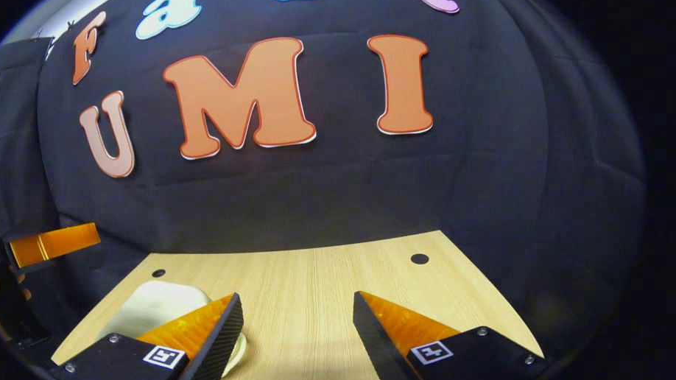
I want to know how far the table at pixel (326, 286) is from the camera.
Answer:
The camera is 0.546 meters from the table at pixel (326, 286).
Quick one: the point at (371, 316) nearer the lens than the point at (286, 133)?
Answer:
Yes
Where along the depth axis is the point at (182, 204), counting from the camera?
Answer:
I'd say 0.595 meters.
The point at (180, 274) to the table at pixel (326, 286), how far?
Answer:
I'd say 0.462 meters.
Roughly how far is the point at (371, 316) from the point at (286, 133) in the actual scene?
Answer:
Looks like 0.501 meters.
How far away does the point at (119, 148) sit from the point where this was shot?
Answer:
About 0.467 meters from the camera.
